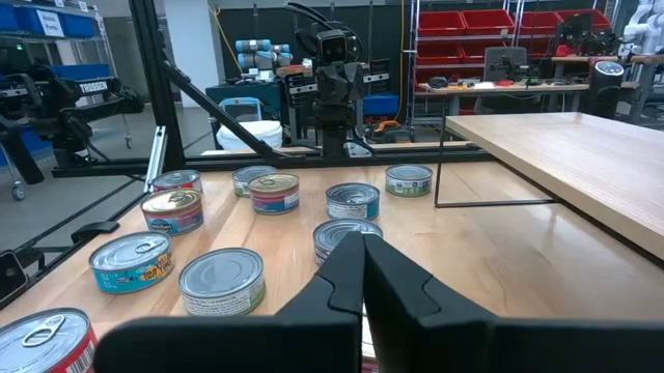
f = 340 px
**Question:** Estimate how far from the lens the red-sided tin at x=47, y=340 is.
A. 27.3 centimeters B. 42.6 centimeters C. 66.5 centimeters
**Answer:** A

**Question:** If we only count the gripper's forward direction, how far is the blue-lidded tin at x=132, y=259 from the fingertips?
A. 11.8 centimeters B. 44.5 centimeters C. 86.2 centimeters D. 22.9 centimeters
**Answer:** D

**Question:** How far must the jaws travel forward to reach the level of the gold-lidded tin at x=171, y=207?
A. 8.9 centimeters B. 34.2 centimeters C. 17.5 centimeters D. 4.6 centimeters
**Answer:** B

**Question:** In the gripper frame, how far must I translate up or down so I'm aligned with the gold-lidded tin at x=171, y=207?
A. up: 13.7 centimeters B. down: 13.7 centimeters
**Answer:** B

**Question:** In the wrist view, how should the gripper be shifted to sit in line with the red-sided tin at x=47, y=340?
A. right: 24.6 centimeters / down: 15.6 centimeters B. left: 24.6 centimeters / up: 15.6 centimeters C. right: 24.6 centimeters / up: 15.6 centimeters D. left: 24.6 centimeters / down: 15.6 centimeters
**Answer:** D

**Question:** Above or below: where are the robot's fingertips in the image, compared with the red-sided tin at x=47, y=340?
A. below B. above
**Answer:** B

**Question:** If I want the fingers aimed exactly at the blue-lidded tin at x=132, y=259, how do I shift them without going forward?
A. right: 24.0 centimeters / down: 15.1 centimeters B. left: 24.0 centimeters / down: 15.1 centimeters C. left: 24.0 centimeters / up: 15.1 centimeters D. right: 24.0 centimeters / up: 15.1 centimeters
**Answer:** B

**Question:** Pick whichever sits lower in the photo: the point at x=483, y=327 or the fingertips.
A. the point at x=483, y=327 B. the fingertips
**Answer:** A

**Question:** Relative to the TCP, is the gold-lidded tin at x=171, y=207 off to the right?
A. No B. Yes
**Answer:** A

